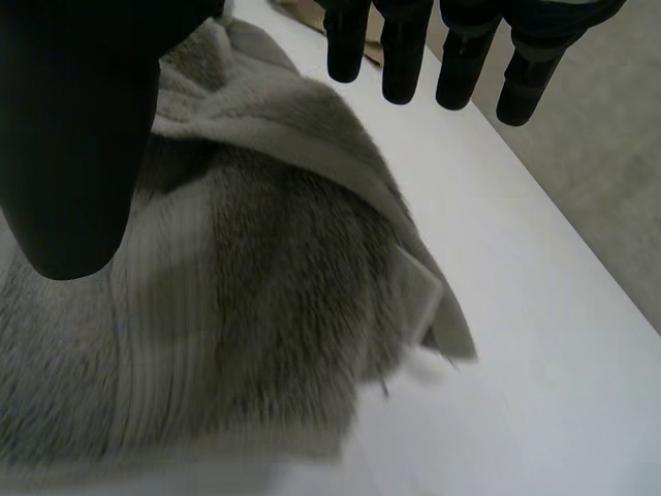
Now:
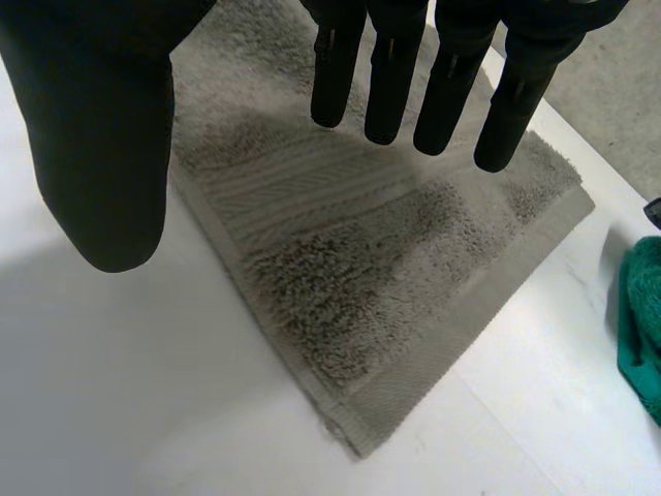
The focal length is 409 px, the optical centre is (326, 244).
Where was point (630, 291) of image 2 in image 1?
out of view
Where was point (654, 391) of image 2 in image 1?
out of view
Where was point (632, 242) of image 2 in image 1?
out of view
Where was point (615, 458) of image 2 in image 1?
out of view
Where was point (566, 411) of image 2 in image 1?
out of view
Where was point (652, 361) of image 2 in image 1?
out of view
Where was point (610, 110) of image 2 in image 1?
out of view
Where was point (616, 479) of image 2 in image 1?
out of view
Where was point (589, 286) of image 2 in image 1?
out of view
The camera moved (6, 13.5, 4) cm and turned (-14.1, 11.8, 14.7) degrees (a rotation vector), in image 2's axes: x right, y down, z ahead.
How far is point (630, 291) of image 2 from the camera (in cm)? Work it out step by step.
In image 1: out of view, so can't triangulate
Depth ~ 26.0 cm
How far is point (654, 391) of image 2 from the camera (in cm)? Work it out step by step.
In image 1: out of view, so can't triangulate
Depth ~ 21.8 cm
